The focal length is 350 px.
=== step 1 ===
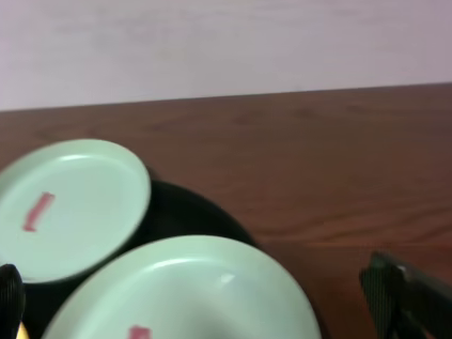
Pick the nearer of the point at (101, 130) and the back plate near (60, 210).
back plate near (60, 210)
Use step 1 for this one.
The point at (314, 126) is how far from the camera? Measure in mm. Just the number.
499
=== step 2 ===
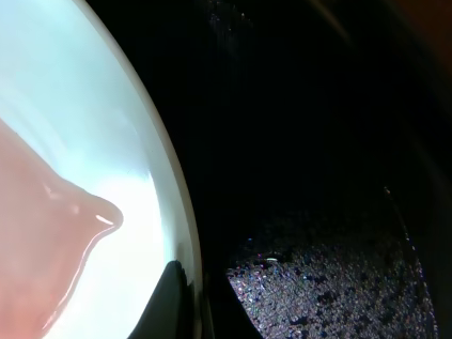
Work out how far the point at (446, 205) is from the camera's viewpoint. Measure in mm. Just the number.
82
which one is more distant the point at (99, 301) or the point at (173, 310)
point at (99, 301)
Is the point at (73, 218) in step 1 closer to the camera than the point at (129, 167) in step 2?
nope
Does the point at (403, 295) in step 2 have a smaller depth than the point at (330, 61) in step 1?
yep
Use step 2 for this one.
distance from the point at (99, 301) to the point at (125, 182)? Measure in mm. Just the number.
40
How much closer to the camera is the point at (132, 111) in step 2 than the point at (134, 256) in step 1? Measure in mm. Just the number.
207
